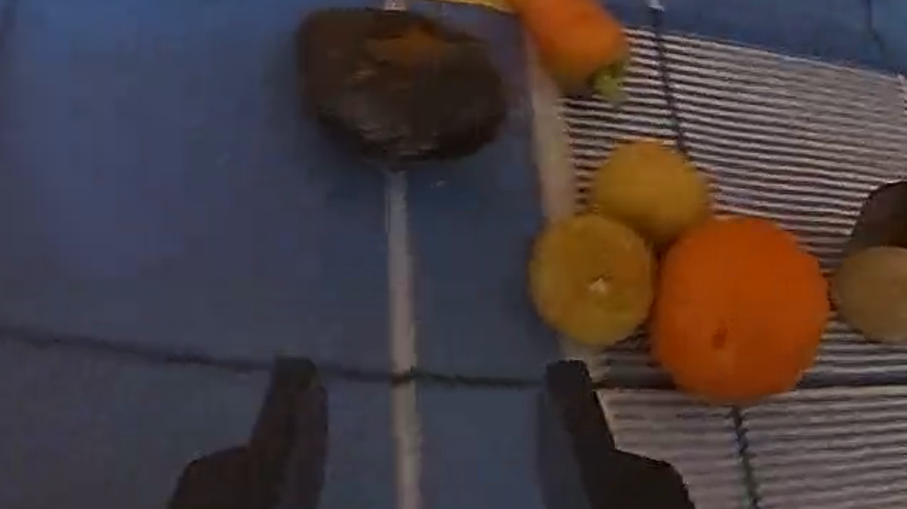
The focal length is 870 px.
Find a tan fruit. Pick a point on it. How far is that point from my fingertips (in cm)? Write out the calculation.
Where the fingertips would meet: pixel (425, 382), depth: about 13.1 cm
Tan fruit: pixel (586, 270), depth: about 17.2 cm
Ahead = object depth - fingertip depth = 17.2 - 13.1 = 4.1 cm
Right of the fingertips: about 3.2 cm
Down from the fingertips: about -1.2 cm
Straight-line distance = sqrt(ahead^2 + right^2 + down^2) = sqrt(4.1^2 + 3.2^2 + (-1.2)^2) = 5.3 cm
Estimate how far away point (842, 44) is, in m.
0.265
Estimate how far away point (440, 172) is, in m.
0.200
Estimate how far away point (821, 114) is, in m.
0.243
